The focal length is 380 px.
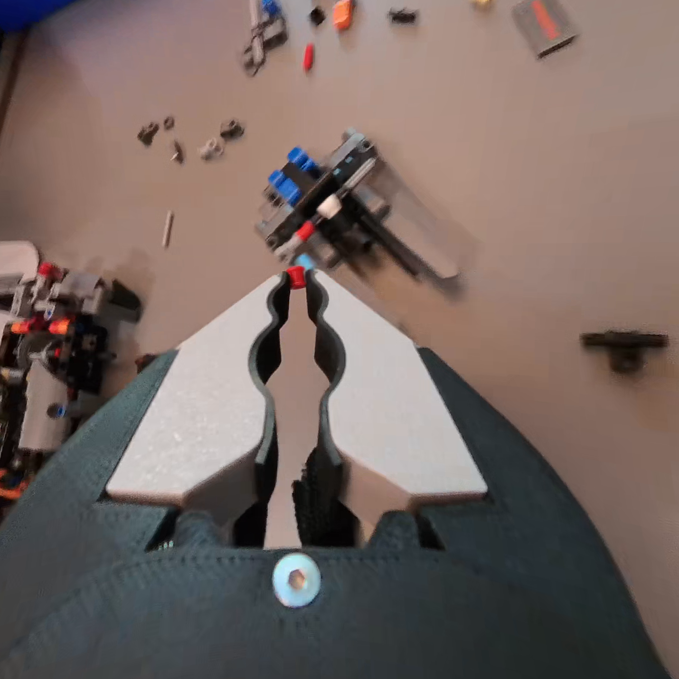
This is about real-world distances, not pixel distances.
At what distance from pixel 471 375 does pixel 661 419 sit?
0.06 meters

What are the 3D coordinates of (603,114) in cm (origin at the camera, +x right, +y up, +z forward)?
(11.0, 9.7, 16.9)

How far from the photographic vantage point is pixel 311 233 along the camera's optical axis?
17.9cm

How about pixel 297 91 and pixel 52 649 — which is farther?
pixel 297 91

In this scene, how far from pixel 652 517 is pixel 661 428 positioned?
0.03m

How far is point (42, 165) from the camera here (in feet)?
0.98

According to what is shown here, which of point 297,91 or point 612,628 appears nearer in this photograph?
point 612,628

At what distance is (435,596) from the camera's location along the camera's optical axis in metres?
0.05

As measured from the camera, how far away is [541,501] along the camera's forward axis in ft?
0.22

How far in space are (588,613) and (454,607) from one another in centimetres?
1.9

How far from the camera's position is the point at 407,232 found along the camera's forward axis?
6.70 inches

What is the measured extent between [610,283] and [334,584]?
0.529 feet

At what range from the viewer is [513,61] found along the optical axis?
0.18m

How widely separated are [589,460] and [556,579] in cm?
11.5

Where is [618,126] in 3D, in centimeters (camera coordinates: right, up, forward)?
(11.4, 9.0, 16.7)

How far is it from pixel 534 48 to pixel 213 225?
0.614 ft

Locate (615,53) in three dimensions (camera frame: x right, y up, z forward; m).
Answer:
(0.117, 0.124, 0.171)

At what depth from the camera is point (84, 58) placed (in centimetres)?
30.1

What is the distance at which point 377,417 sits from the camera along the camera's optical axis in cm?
7.9

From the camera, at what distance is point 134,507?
0.06 meters
